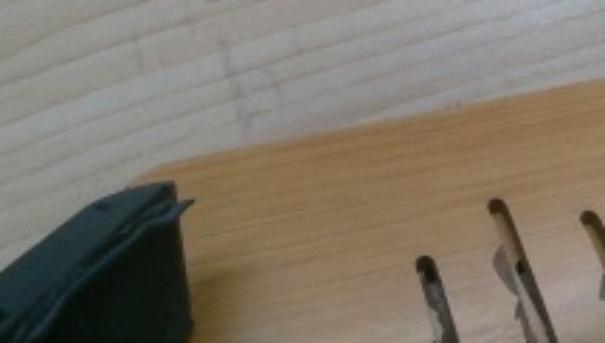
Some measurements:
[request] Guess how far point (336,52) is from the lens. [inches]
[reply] 5.5 in.
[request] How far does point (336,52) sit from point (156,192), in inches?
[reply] 2.6 in.
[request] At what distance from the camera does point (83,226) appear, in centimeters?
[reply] 7.9 cm.
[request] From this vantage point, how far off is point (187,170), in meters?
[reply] 0.119 m.
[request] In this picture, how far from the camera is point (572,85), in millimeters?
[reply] 116 mm.
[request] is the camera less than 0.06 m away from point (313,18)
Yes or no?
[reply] No.
